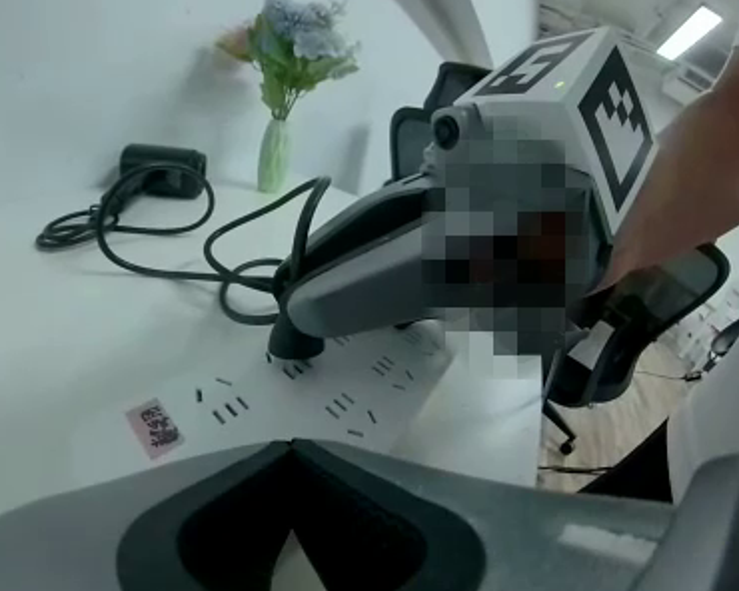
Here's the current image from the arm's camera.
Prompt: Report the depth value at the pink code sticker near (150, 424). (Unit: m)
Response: 0.098m

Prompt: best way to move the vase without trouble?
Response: Grip the vase body gently, keep it upright

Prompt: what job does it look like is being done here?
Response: Possibly vacuuming or tidying the tabletop

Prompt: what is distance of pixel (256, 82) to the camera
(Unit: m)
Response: 0.498m

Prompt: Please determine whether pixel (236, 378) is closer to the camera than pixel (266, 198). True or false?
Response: True

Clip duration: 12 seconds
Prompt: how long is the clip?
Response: The clip is 12 seconds long.

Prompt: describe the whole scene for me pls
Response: A white table holds a flower vase, a black device with a coiled cable, and a sheet with small dark marks. A hand-held device with black-and-white markers reaches in from the right, with part of it pixelated. Black office chairs and a wood-look floor are visible behind.

